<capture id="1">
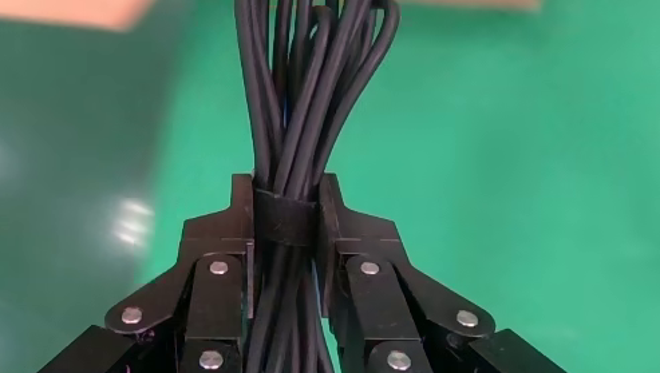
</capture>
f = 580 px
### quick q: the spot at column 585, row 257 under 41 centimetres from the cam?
Yep.

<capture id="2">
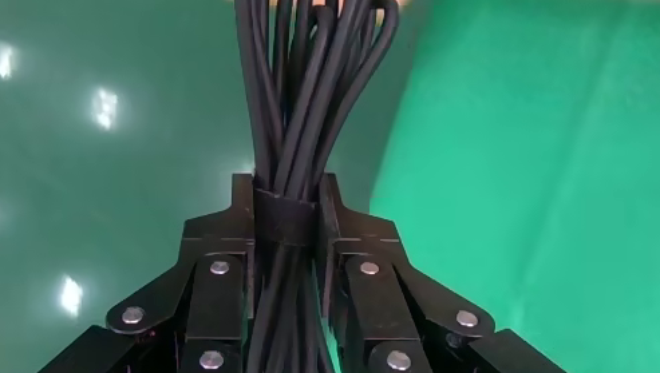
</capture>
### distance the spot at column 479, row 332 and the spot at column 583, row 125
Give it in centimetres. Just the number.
28

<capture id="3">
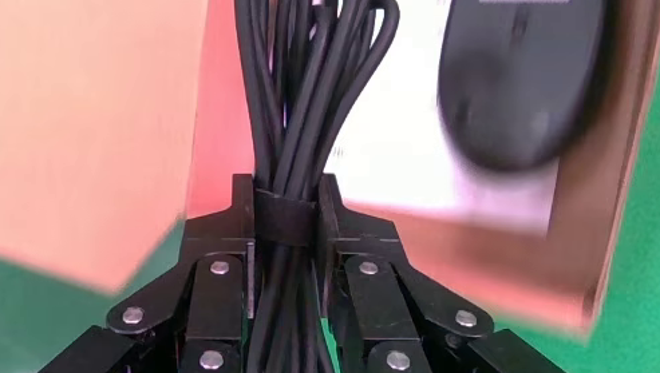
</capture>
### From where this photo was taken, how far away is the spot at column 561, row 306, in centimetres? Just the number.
23

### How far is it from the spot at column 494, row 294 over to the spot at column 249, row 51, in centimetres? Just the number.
15

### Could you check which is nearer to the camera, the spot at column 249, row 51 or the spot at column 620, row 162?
spot at column 249, row 51

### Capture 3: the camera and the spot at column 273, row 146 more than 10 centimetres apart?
Yep.

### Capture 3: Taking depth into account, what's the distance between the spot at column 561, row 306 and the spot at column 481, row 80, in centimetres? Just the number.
9

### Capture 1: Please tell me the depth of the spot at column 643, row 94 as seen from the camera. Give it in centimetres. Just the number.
30

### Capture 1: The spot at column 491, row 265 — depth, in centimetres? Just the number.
33

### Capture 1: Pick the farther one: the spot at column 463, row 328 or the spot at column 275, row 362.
spot at column 275, row 362

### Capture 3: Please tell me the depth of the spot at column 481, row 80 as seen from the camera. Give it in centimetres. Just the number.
24

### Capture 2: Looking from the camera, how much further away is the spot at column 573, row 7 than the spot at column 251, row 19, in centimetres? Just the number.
20

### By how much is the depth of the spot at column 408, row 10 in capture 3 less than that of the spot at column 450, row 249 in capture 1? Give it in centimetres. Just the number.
8

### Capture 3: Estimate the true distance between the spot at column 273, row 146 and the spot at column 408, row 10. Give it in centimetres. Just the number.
12

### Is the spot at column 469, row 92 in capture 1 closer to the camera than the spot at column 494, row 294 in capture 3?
Nope.

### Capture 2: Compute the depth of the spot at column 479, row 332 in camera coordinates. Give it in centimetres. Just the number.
11

